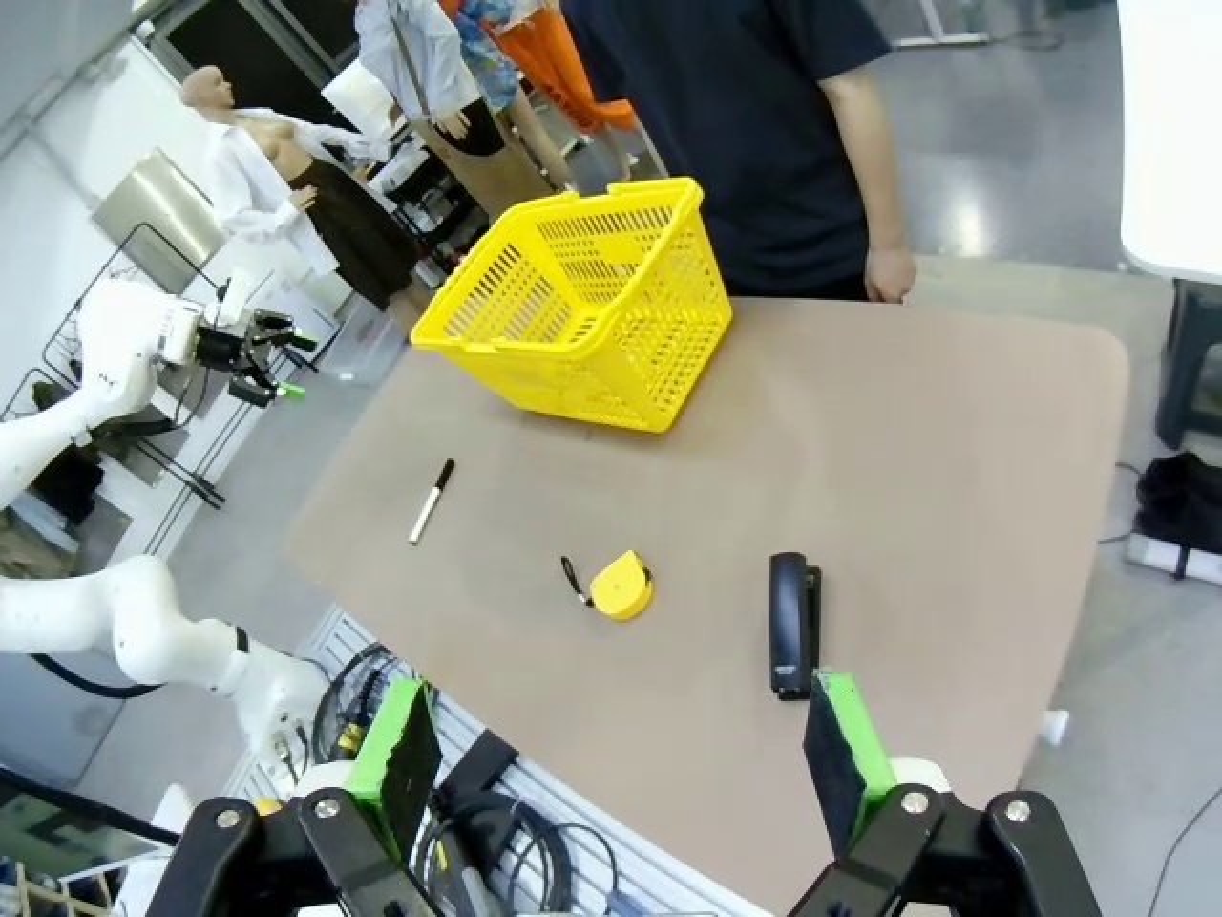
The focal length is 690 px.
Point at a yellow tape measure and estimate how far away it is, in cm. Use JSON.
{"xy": [621, 591], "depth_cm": 66.6}
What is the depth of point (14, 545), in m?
3.105
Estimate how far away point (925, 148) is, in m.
2.293
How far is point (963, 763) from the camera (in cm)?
43.0
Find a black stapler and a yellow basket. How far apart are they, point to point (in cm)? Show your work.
Black stapler: at (795, 583), depth ~ 53.7 cm
Yellow basket: at (621, 306), depth ~ 64.0 cm
Difference in the image plane ~ 28.1 cm
Depth difference = 64.0 - 53.7 = 10.3 cm
Total distance = sqrt(difference in the image plane**2 + depth difference**2) = sqrt(28.1**2 + 10.3**2) = 29.9 cm
